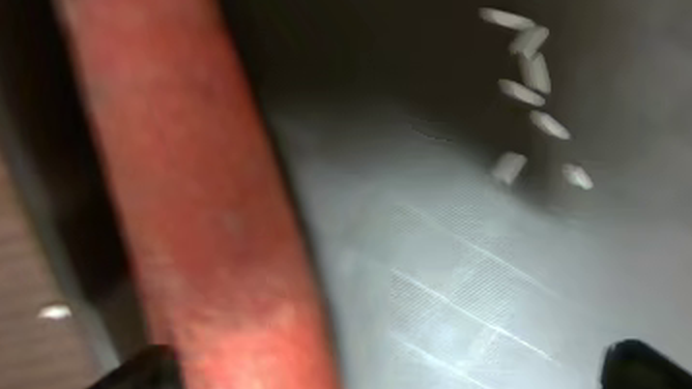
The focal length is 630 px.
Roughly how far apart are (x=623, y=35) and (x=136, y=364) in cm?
8.9

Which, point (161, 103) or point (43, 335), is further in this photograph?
point (43, 335)

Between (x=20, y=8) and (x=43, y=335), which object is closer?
(x=20, y=8)

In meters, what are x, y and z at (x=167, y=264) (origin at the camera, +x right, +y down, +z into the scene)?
(-0.026, 0.010, 0.095)

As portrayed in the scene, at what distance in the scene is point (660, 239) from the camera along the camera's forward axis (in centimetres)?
11.4

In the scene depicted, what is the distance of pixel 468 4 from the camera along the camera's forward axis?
0.099 m

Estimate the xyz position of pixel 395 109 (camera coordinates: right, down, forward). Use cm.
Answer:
(0.9, -1.5, 10.6)

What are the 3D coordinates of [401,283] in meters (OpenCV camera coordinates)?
(0.011, 0.017, 0.119)

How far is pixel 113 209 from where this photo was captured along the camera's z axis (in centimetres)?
11.8

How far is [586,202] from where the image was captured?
112 mm

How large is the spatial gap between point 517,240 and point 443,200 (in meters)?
0.016

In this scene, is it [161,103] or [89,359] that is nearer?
[161,103]

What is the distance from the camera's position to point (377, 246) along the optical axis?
0.116 metres

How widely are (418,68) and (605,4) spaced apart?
0.033 meters

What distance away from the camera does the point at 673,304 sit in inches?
4.70

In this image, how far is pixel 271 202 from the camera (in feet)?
0.323

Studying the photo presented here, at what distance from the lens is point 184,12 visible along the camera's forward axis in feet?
0.288

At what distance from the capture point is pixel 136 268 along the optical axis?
0.098 m

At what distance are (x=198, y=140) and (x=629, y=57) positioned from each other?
0.071m

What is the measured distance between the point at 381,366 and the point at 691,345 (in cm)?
6.2
